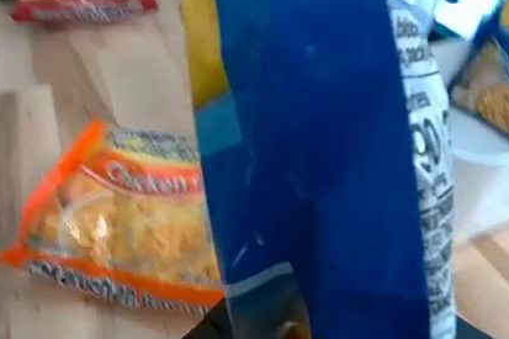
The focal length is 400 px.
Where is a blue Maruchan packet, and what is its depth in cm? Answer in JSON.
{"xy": [312, 165], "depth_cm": 5.2}
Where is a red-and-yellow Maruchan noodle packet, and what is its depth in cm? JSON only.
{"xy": [115, 239], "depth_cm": 20.4}
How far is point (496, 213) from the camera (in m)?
0.240
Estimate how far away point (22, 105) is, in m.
0.322
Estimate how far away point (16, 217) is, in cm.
24.5
